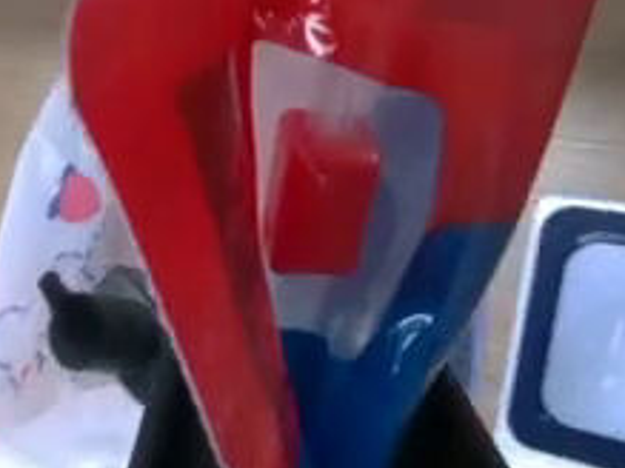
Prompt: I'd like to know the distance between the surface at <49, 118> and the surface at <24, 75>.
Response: 11.8 cm

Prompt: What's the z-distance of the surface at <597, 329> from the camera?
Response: 33.4 cm

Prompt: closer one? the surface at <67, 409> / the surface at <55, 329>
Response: The surface at <55, 329>

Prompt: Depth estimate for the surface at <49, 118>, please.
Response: 47.7 cm

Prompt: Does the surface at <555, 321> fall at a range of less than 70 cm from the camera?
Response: Yes

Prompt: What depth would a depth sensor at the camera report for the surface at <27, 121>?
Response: 56.9 cm

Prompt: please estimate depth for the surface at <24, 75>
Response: 57.7 cm

